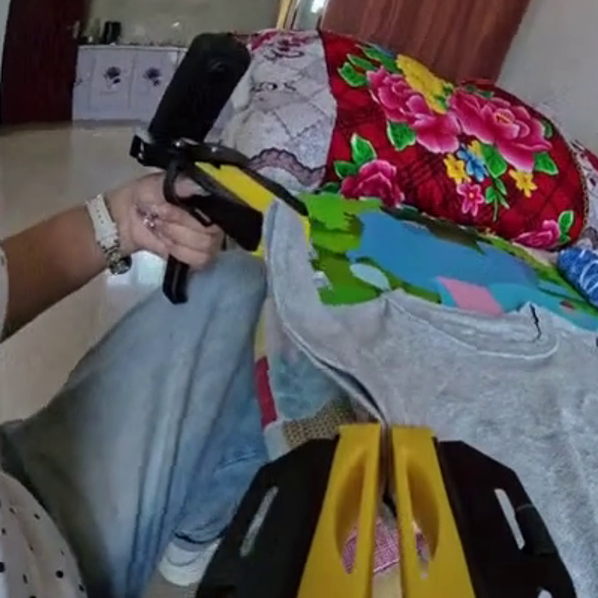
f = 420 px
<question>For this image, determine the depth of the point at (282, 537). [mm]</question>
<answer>About 73 mm</answer>
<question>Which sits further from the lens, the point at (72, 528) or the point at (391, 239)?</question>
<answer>The point at (391, 239)</answer>
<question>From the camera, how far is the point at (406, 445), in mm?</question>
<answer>About 98 mm</answer>
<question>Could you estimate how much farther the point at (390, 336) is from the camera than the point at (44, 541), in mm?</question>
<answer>About 150 mm</answer>
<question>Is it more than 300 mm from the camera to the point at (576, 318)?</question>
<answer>Yes</answer>
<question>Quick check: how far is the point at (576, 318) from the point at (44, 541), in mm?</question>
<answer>About 790 mm</answer>
